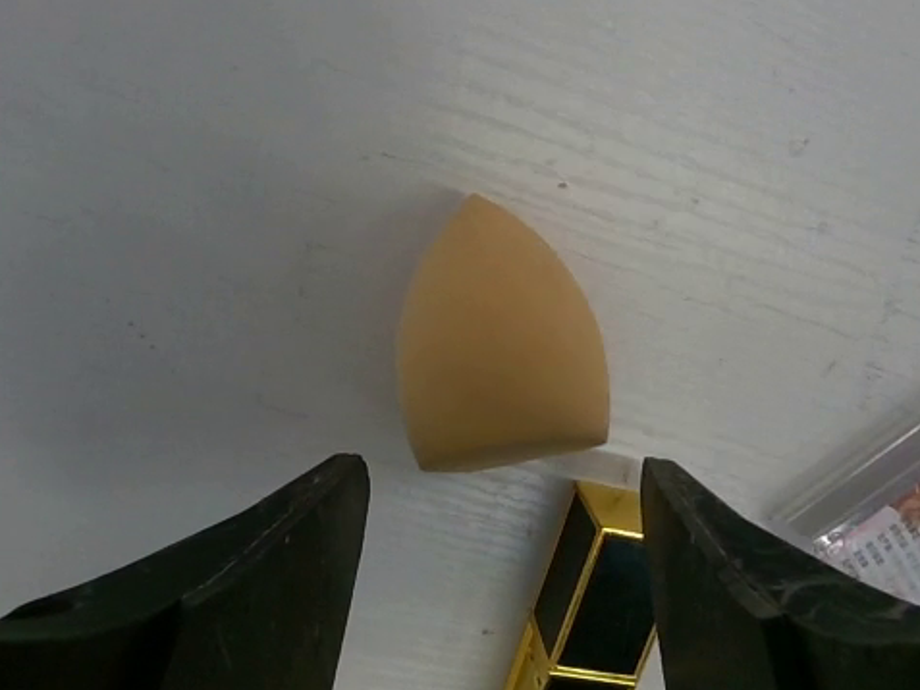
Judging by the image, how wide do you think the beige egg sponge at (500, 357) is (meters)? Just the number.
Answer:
0.039
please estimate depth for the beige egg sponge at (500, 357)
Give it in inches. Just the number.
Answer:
5.5
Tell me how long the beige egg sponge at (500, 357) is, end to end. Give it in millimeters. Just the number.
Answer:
54
